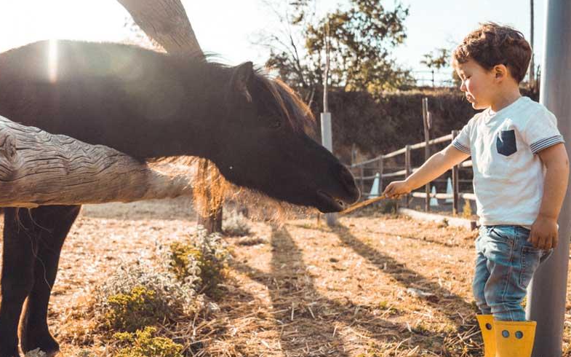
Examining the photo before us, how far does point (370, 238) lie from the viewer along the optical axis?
24.6 ft

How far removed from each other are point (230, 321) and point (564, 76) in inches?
97.8

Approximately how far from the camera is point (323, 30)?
17.1 meters

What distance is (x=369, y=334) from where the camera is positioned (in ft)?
10.1

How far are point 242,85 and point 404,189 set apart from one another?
1.01 m

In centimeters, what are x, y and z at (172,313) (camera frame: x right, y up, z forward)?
(-78, -93, 333)

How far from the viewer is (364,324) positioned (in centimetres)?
328

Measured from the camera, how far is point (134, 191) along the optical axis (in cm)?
252

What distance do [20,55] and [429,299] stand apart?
330 centimetres

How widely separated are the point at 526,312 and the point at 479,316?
64 cm

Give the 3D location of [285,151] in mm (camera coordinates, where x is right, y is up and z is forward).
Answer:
(-2, 148, 2729)

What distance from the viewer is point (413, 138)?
22825 millimetres

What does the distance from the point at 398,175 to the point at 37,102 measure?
13.8 meters

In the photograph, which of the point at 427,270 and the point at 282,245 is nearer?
the point at 427,270

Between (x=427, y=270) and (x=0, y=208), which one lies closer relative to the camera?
(x=0, y=208)

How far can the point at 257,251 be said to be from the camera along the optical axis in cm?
644

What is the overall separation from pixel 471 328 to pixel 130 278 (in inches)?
89.8

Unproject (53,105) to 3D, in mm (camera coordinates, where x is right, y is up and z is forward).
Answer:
(-1203, 379, 2475)

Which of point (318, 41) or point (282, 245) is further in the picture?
point (318, 41)

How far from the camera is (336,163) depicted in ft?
9.07

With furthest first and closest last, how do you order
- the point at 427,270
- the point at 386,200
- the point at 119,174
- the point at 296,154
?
the point at 386,200 → the point at 427,270 → the point at 296,154 → the point at 119,174

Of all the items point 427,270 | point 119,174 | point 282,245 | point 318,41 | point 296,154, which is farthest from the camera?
point 318,41

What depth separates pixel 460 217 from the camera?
913 centimetres
